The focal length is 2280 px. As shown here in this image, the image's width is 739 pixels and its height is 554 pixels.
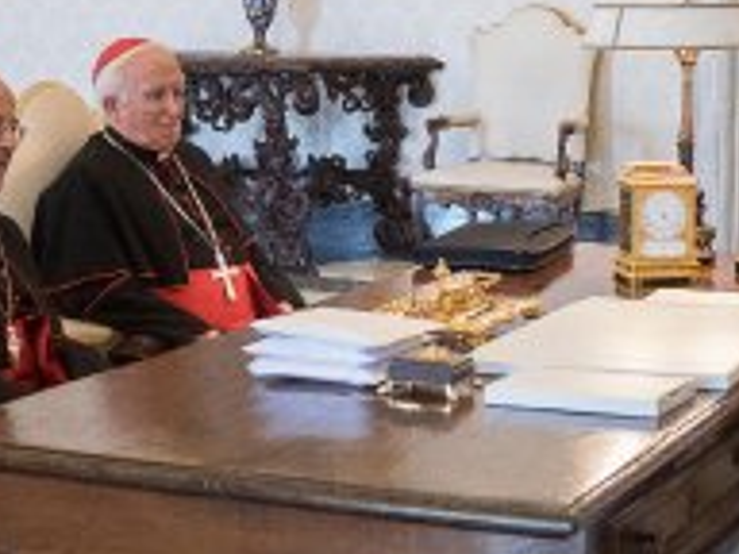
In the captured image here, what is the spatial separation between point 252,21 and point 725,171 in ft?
6.97

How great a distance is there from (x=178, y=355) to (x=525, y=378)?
645 millimetres

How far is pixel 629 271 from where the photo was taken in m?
4.45

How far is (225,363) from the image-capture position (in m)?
3.56

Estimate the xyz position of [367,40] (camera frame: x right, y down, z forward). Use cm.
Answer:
(-1, -102, 985)

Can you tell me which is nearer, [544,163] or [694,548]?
[694,548]

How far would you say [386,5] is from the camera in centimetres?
977

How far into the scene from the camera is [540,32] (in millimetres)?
9123

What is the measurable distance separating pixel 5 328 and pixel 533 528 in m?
1.81

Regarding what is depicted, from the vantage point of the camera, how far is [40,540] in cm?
302

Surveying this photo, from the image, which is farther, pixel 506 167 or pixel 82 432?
pixel 506 167

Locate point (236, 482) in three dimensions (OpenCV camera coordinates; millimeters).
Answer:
(-162, 252, 2811)

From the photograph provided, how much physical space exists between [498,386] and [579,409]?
0.16 meters

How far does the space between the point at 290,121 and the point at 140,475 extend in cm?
715

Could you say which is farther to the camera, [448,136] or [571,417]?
[448,136]

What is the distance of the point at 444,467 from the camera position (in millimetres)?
2840

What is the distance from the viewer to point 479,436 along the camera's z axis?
119 inches

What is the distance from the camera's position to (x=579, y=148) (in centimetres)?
907

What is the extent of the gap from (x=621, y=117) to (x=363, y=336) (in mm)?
6061

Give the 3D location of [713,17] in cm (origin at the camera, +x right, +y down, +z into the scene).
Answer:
(70, -53, 459)

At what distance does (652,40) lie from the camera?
456cm
